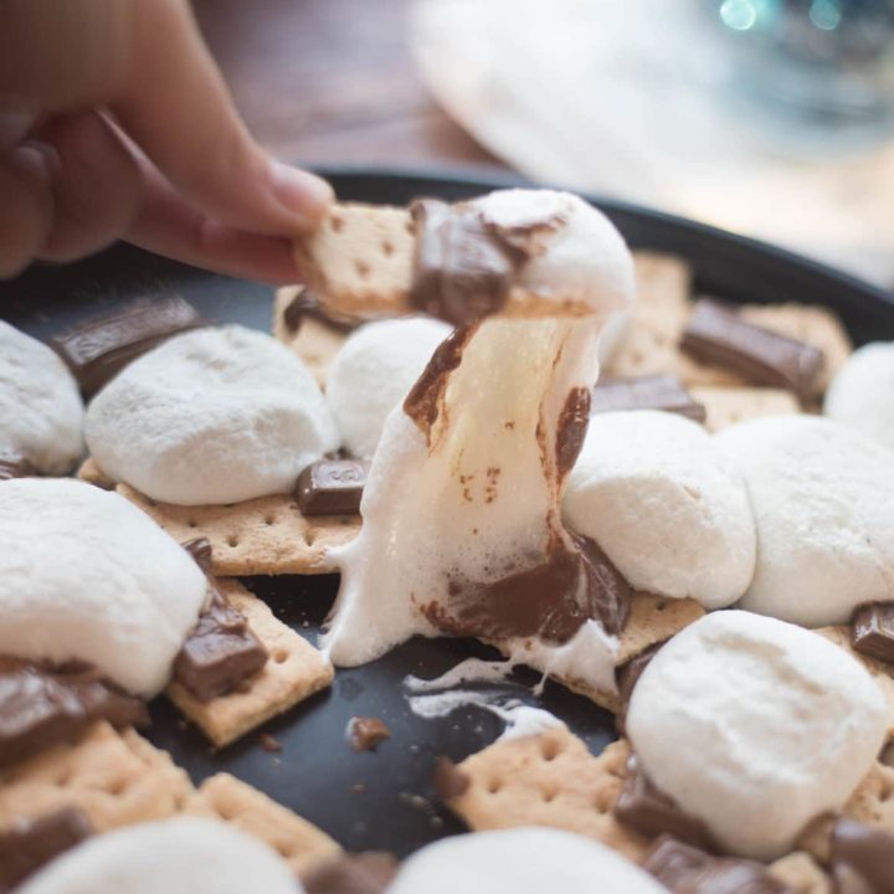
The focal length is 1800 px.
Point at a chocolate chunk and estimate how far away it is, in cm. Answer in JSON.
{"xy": [122, 338], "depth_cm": 43.1}
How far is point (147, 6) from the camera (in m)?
0.324
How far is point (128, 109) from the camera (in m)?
0.339
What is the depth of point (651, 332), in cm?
48.1
